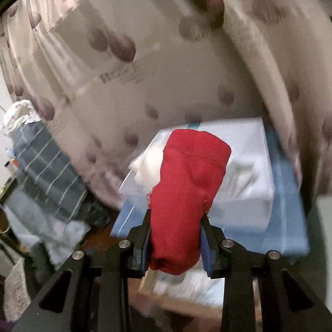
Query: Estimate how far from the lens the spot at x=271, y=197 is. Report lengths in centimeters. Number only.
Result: 17.9
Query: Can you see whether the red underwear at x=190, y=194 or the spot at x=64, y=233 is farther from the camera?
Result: spot at x=64, y=233
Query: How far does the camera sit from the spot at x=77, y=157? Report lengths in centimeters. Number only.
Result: 75.4
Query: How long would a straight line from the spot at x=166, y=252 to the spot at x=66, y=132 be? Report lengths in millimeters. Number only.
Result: 815
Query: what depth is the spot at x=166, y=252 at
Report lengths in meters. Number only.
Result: 0.080
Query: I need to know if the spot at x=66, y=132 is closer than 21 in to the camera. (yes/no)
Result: no
